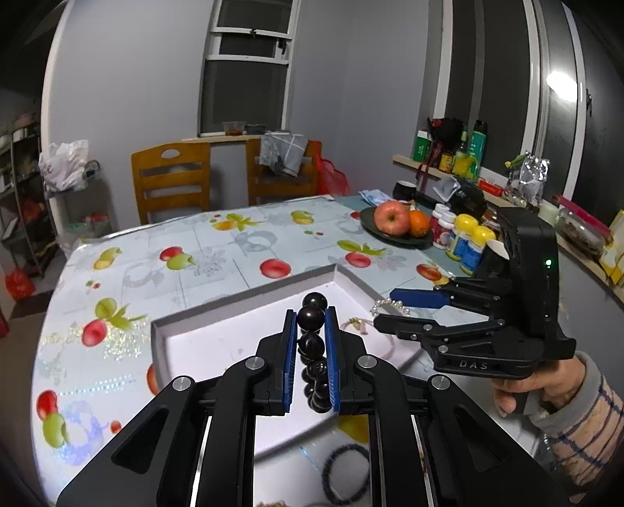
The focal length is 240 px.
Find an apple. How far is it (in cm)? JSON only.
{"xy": [390, 217], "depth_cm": 52.2}
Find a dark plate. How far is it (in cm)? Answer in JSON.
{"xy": [408, 241], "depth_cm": 52.2}
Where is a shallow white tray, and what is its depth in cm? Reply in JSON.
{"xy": [198, 342], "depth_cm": 26.6}
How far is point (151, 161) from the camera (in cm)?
89.7
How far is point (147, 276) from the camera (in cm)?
35.6
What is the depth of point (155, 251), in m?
0.420
